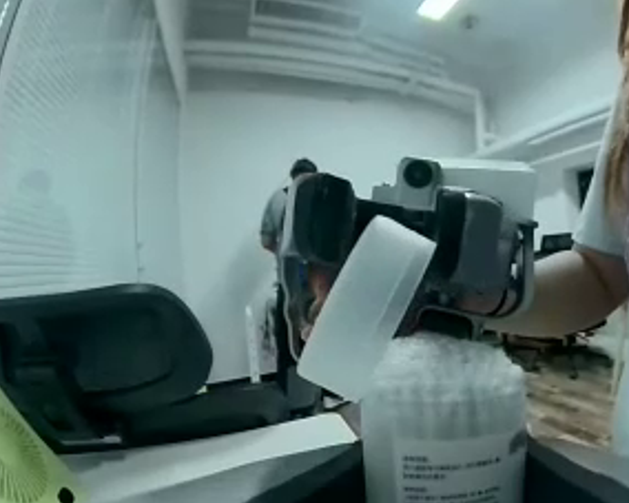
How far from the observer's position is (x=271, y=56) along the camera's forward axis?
8.706ft

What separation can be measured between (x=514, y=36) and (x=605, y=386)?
129.87 inches

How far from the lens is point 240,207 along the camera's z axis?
2854 mm

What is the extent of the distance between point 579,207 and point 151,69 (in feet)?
11.510

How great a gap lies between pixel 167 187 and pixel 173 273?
0.580 meters

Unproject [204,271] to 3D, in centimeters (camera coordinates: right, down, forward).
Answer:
(-86.9, 14.9, 275.6)

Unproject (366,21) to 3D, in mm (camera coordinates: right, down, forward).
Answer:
(309, -1909, 2515)

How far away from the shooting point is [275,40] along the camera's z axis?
8.559 feet

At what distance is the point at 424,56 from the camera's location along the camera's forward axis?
288.5cm

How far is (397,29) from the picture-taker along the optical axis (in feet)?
9.130

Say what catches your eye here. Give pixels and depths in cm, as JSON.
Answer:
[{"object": "container", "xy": [439, 470], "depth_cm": 6.5}]

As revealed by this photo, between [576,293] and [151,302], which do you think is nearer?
[576,293]

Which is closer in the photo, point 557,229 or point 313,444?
point 313,444

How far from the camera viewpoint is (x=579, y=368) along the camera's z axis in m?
2.011

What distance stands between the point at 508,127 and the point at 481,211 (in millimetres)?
3717

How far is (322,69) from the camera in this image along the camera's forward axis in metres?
2.825

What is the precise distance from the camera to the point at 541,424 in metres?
1.444
